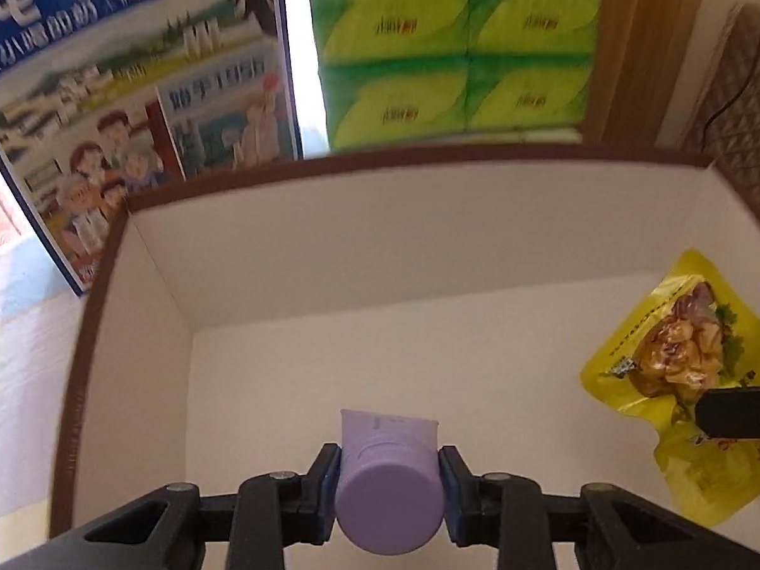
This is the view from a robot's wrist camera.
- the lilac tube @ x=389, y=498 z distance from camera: 4 inches
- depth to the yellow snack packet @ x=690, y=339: 6 inches
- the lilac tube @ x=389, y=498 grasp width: 1 inch
